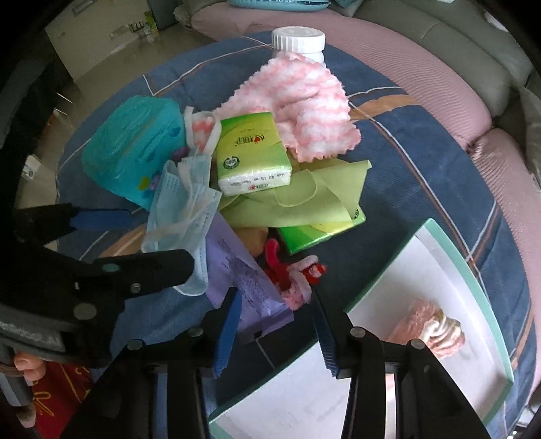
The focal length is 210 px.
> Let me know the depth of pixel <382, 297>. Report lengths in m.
About 0.142 m.
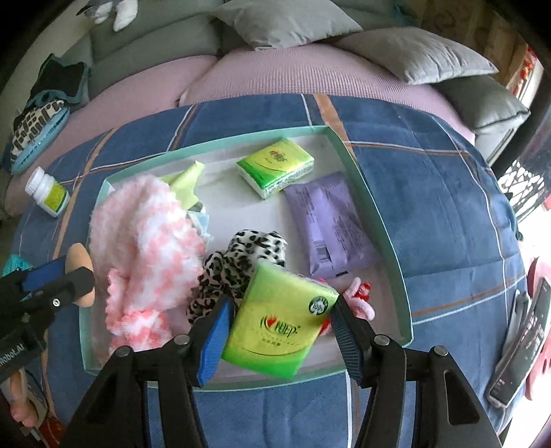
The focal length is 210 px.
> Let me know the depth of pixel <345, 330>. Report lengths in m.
About 0.091 m.
